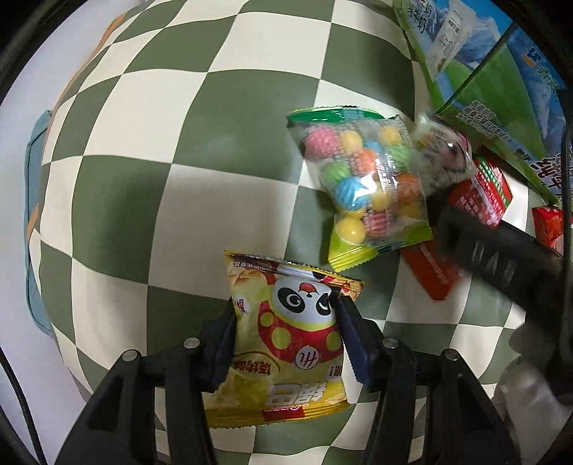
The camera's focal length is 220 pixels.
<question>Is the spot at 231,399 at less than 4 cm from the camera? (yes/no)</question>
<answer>no</answer>
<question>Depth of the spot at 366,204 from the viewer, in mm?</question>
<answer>Maybe 111 mm.</answer>
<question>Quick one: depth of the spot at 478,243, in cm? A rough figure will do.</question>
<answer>About 7 cm from the camera.</answer>
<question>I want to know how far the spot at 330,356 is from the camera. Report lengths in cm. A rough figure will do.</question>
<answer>The depth is 9 cm.</answer>
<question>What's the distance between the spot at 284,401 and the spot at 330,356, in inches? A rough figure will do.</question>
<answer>roughly 1 in</answer>
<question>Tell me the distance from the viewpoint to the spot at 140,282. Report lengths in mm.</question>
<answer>The spot at 140,282 sits about 109 mm away.</answer>
